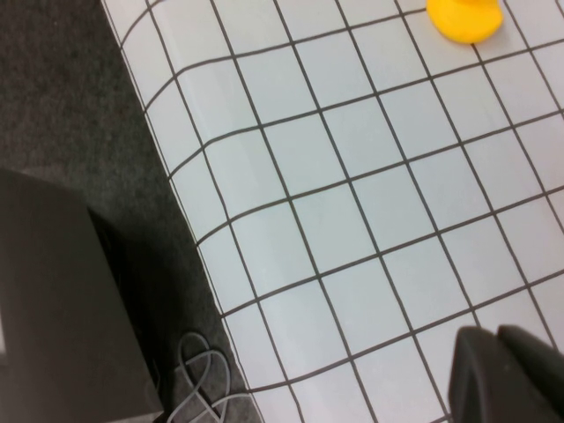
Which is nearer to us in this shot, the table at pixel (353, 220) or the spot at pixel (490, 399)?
That's the spot at pixel (490, 399).
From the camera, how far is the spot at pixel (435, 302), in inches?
The camera is 12.8 in from the spot at pixel (435, 302).
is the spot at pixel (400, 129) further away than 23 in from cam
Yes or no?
no
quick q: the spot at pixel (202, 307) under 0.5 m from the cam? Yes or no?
no
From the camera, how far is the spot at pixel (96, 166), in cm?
It's about 82.8 cm away.
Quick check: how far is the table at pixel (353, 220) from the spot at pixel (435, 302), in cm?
About 7.0 cm.
